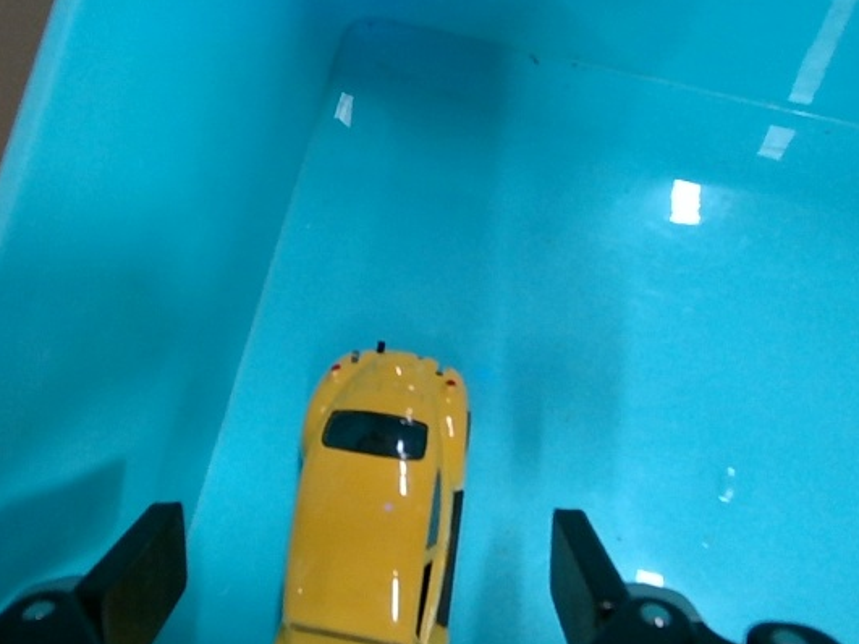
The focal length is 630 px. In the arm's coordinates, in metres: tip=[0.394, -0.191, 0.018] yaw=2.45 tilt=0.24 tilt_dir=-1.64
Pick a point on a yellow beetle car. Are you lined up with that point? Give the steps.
Yellow beetle car: pixel (372, 546)
Going straight down, the gripper lands at: (373, 521)
Offset right in the image ≈ 0.003 m
Offset up in the image ≈ -0.003 m
Image right, in the arm's axes = (cos(yaw), sin(yaw)) = (cos(2.45), sin(2.45)) = (-0.770, 0.638)
Image up, in the arm's axes = (-sin(yaw), cos(yaw)) = (-0.638, -0.770)
Move = offset right · image right + offset up · image up = 0.003 · (-0.770, 0.638) + (-0.003) · (-0.638, -0.770) = (0.000, 0.004) m
Goal = tip + move = (0.394, -0.191) + (0.000, 0.004) = (0.394, -0.187) m
Distance to move = √(0.000² + 0.004²) = 0.004 m
Lined up (within 0.02 m)? 0.004 < 0.02, so yes
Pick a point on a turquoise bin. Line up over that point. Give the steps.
Turquoise bin: pixel (584, 154)
Going straight down, the gripper lands at: (373, 521)
Offset right in the image ≈ 0.062 m
Offset up in the image ≈ 0.103 m
Image right, in the arm's axes = (cos(yaw), sin(yaw)) = (cos(2.45), sin(2.45)) = (-0.770, 0.638)
Image up, in the arm's axes = (-sin(yaw), cos(yaw)) = (-0.638, -0.770)
Move = offset right · image right + offset up · image up = 0.062 · (-0.770, 0.638) + 0.103 · (-0.638, -0.770) = (-0.113, -0.040) m
Goal = tip + move = (0.394, -0.191) + (-0.113, -0.040) = (0.281, -0.231) m
Distance to move = √((-0.113)² + (-0.040)²) = 0.120 m
Lined up to begin with (within 0.02 m)? 0.120 ≥ 0.02, so no
